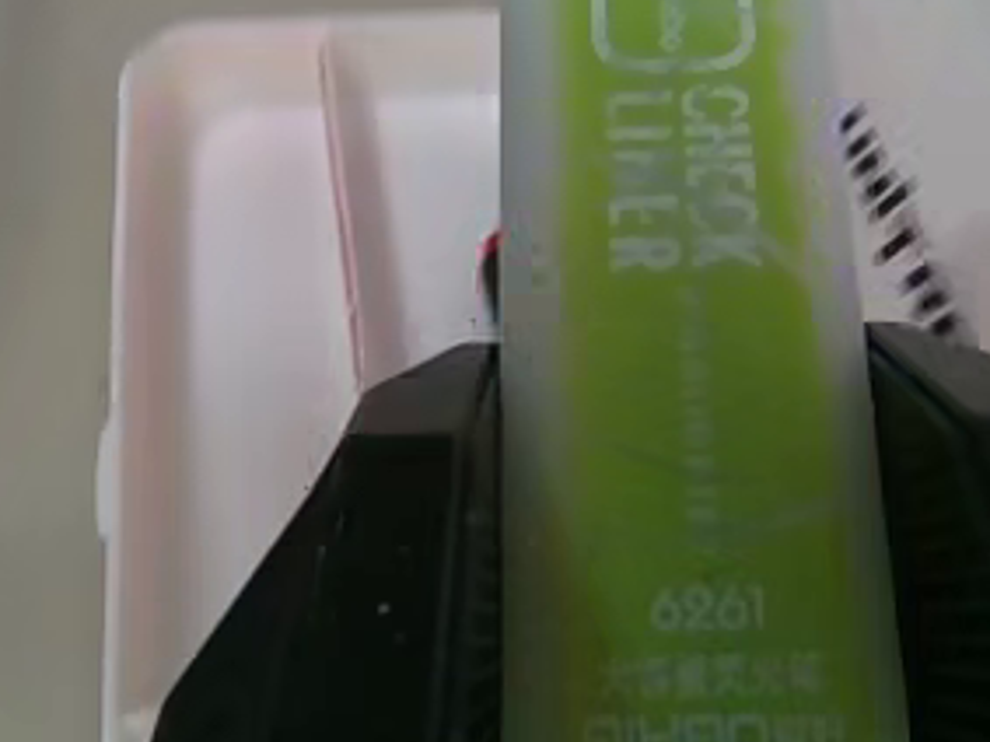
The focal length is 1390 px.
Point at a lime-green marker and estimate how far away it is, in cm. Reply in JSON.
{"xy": [708, 740], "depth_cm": 7.9}
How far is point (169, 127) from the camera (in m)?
0.262
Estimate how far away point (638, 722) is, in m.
0.080
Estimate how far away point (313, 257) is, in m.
0.245
